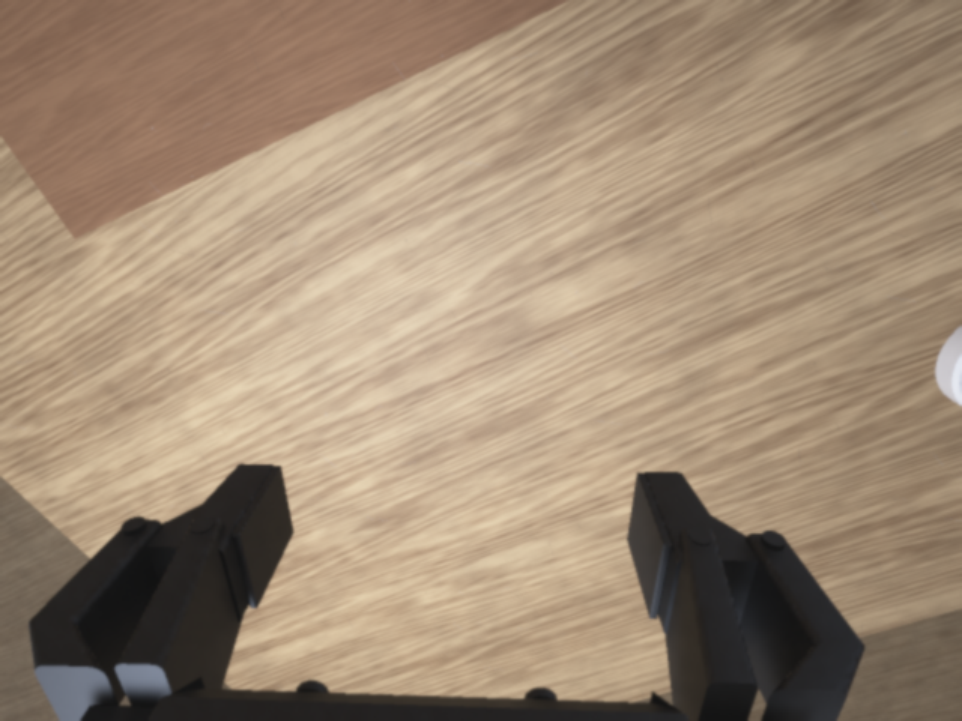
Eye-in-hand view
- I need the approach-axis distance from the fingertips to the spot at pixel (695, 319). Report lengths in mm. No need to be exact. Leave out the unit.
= 291
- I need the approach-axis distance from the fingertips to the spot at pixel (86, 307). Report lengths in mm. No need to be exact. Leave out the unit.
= 295
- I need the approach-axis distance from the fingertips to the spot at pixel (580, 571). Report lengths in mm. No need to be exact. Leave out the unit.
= 291
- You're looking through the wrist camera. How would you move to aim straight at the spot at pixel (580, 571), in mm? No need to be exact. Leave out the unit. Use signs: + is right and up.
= 96, -328
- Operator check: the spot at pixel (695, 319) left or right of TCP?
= right
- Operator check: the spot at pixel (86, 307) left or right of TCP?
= left
